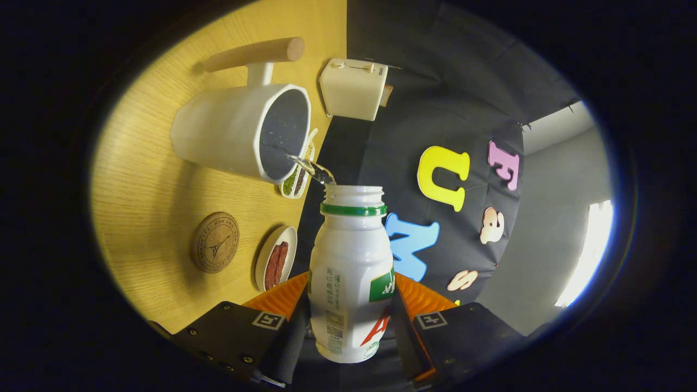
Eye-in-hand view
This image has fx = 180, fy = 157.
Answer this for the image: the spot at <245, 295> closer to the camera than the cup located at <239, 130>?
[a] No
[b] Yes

[a] No

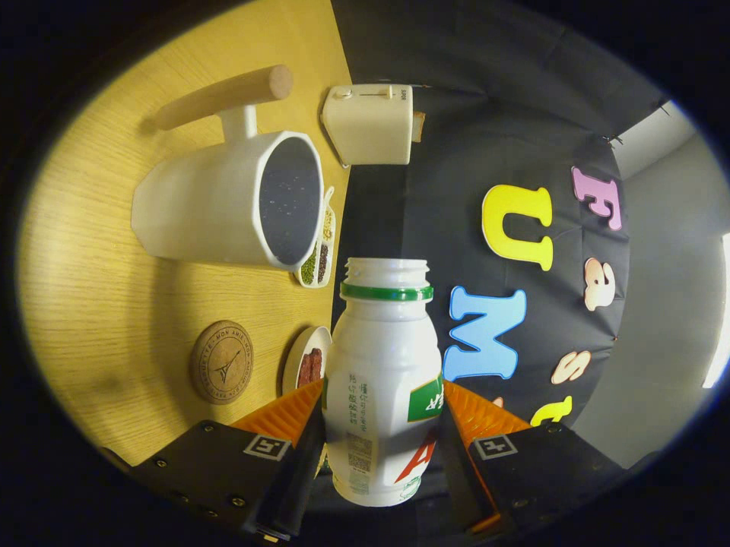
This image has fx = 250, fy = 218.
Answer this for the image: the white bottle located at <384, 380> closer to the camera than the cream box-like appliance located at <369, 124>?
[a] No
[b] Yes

[b] Yes

